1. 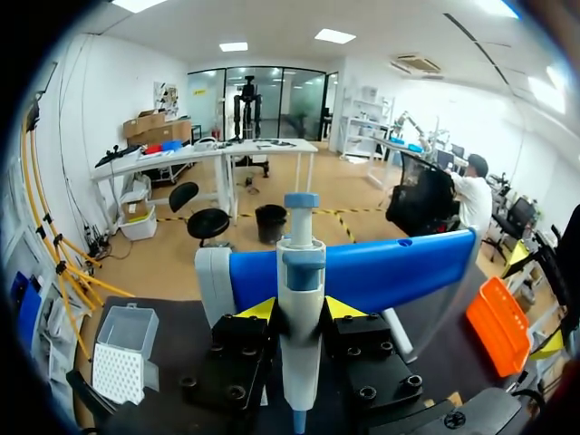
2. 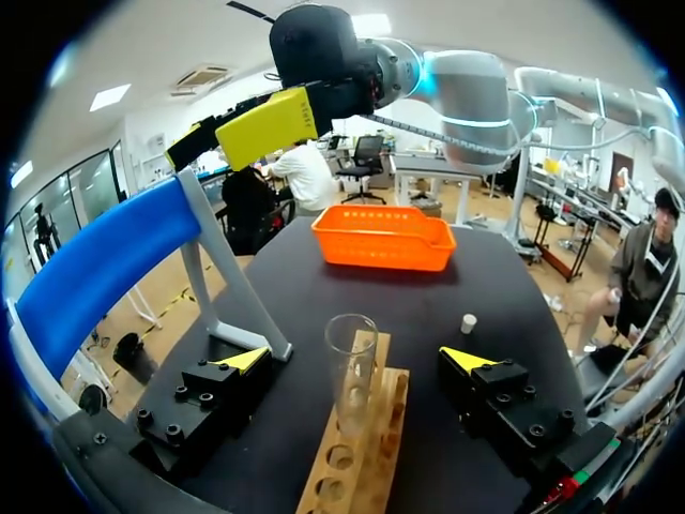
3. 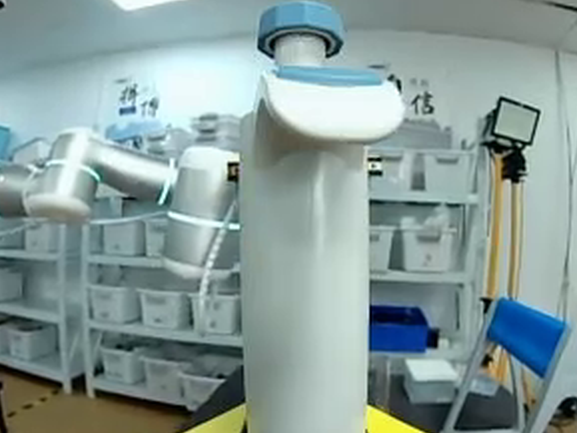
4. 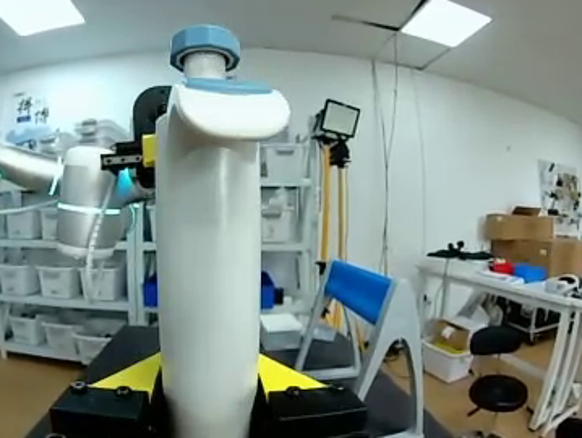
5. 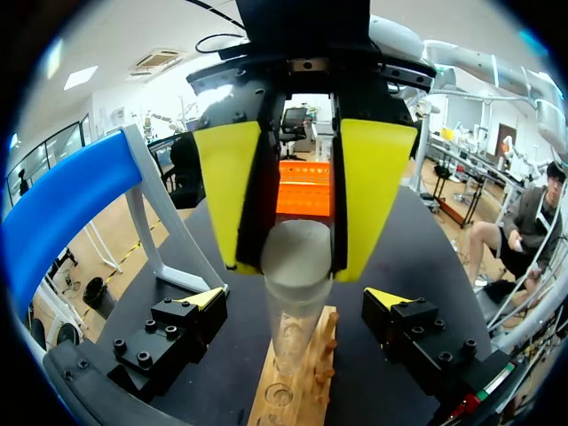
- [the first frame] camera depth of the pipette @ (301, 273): 9 cm
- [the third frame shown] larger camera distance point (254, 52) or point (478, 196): point (254, 52)
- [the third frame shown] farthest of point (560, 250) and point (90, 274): point (90, 274)
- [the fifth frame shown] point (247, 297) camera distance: 27 cm
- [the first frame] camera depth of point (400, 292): 15 cm
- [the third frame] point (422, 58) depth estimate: 271 cm
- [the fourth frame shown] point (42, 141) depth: 191 cm
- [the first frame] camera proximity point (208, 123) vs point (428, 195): point (428, 195)
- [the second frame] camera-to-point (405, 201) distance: 184 cm
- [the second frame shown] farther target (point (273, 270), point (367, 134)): point (367, 134)
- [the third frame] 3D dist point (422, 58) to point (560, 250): 164 cm
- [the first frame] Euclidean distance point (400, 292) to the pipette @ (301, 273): 12 cm
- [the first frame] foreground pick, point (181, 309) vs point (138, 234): point (181, 309)
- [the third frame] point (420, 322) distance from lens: 226 cm
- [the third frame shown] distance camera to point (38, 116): 325 cm
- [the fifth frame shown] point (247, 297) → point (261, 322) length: 5 cm
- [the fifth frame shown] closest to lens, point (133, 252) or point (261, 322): point (261, 322)
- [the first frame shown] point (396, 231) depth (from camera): 196 cm
